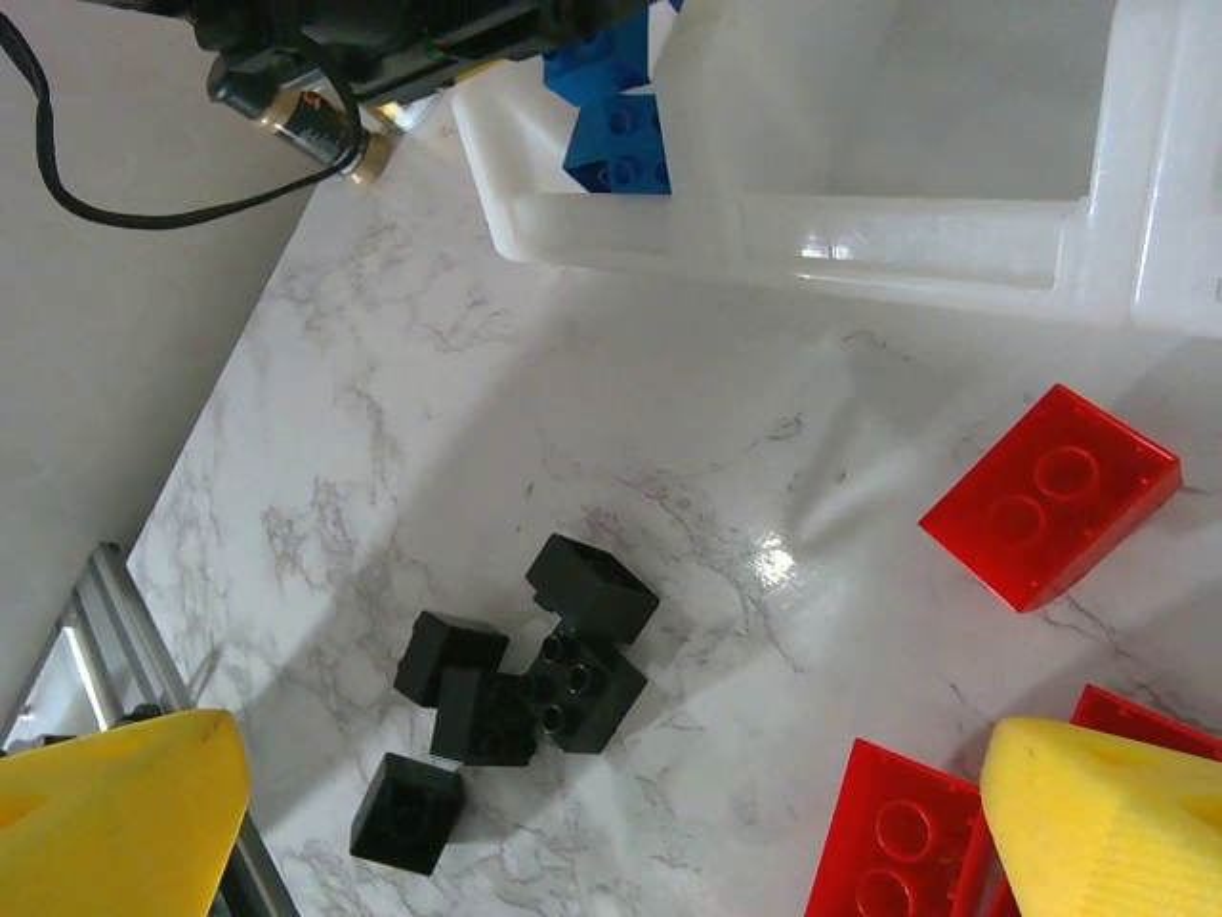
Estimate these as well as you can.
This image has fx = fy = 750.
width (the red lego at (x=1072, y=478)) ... 2 inches.
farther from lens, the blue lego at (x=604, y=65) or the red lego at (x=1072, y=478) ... The blue lego.
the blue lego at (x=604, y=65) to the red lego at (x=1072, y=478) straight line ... 8 inches.
